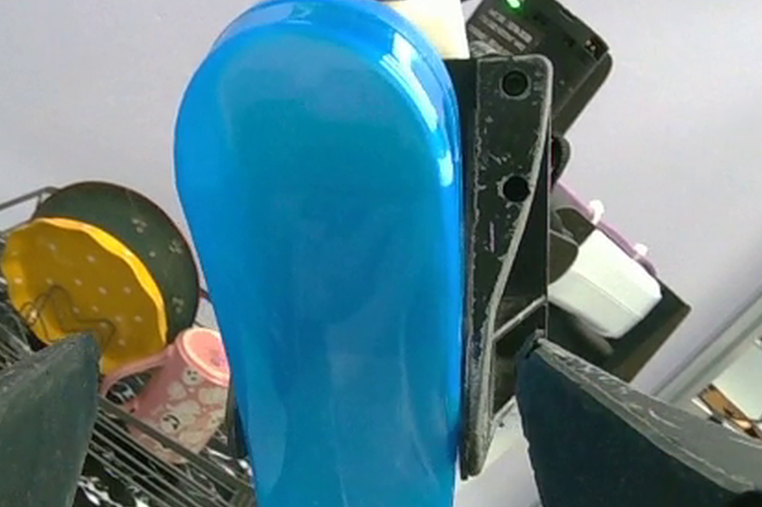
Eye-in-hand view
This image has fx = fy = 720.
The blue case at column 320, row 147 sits 4cm from the gripper's fingertips.
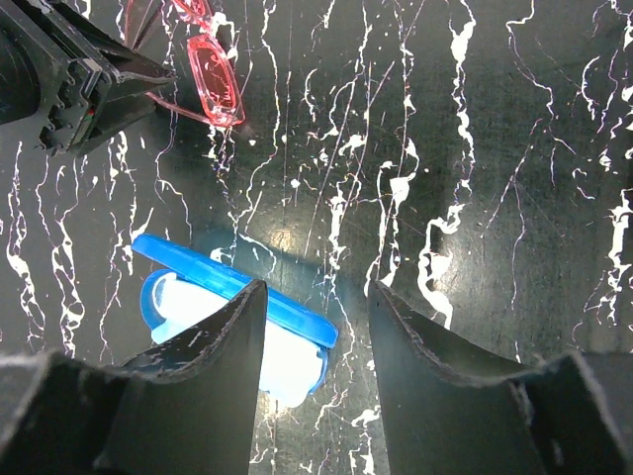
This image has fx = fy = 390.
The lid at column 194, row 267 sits 13cm from the gripper's fingertips.
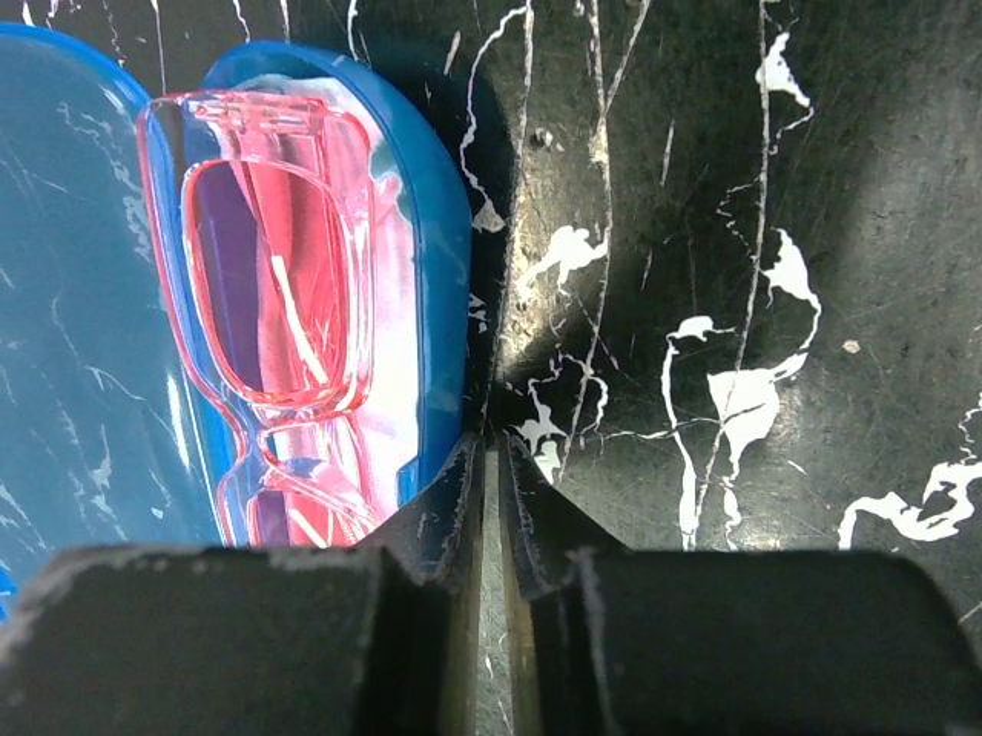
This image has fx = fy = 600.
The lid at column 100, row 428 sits 15cm from the gripper's fingertips.
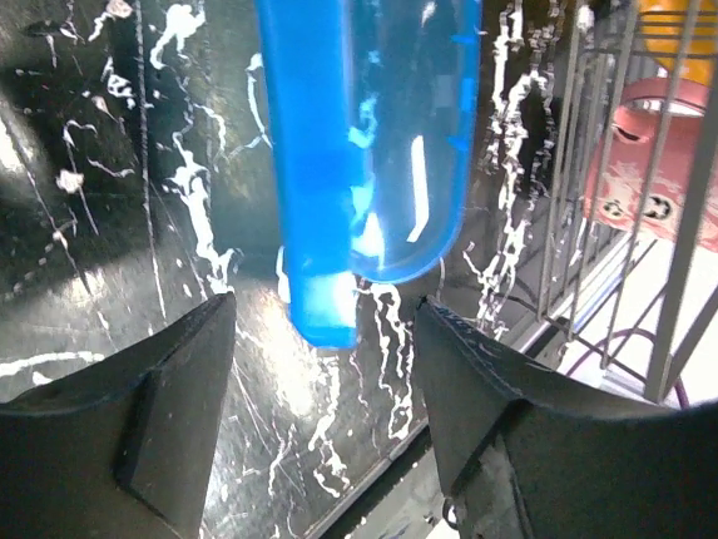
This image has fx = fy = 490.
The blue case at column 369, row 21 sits 12cm from the gripper's fingertips.
